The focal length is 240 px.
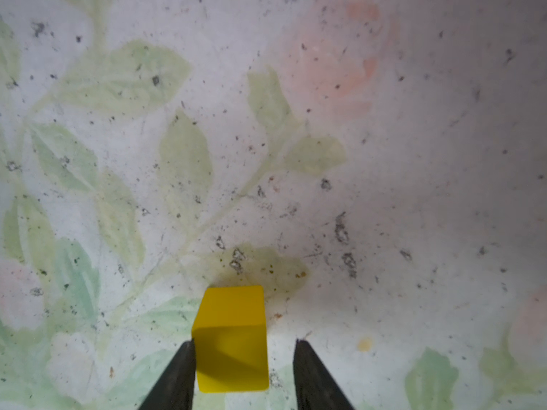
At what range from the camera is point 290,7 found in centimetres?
10.2

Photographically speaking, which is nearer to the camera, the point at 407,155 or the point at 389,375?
the point at 407,155

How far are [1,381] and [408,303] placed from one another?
0.233 m

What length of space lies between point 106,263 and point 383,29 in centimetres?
15.8

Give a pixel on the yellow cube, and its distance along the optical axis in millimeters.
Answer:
[230,325], 91 millimeters

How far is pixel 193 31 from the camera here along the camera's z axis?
0.100m

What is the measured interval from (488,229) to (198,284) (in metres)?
0.139

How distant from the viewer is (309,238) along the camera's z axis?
4.68 inches

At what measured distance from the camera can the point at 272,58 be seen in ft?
0.341

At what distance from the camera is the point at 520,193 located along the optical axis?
12.3cm

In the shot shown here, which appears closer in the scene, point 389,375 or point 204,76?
point 204,76

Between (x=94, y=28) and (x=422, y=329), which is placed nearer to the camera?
(x=94, y=28)

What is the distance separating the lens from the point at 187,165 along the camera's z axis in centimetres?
10.8

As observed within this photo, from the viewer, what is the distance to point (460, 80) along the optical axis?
11.2cm

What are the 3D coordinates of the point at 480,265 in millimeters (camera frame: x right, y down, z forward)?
(98, 27, 128)

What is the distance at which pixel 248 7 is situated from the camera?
0.329ft

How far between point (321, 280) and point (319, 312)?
0.017 meters

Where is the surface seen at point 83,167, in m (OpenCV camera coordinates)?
(-0.089, -0.016, 0.104)
